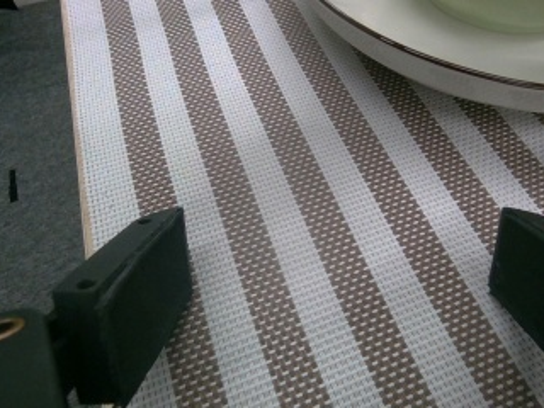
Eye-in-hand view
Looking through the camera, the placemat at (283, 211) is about 11 centimetres away.
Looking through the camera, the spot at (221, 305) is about 10 centimetres away.
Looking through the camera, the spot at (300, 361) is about 9 centimetres away.
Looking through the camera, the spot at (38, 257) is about 84 centimetres away.
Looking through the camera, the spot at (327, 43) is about 15 centimetres away.
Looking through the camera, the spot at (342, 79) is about 14 centimetres away.
